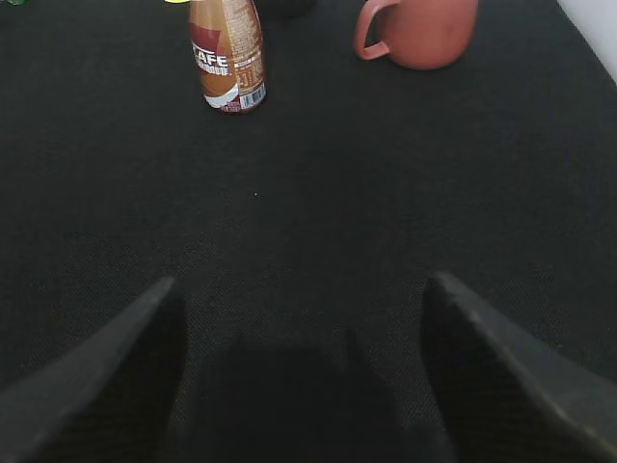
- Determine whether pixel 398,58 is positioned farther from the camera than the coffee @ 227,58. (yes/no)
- yes
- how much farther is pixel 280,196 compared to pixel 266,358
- roughly 7 cm
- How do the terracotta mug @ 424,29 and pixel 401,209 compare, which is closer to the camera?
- pixel 401,209
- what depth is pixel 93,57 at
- roughly 45 cm
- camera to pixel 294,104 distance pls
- roughly 39 cm
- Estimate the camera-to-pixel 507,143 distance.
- roughly 36 cm
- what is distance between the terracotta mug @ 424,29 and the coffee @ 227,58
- roughly 16 cm
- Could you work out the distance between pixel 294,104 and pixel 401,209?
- roughly 14 cm
